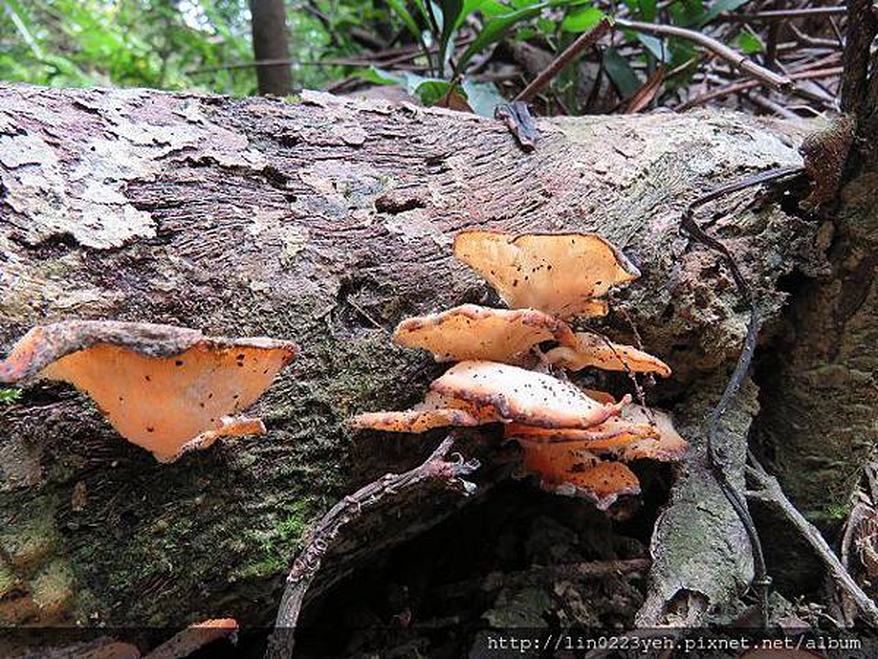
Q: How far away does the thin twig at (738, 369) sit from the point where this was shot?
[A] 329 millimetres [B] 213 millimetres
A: A
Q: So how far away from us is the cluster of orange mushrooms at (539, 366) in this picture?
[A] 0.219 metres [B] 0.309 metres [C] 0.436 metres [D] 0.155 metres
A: B
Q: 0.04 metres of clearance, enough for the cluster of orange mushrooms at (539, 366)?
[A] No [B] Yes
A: A
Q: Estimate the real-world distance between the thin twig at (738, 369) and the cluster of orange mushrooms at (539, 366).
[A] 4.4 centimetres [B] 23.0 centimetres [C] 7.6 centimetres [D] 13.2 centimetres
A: C
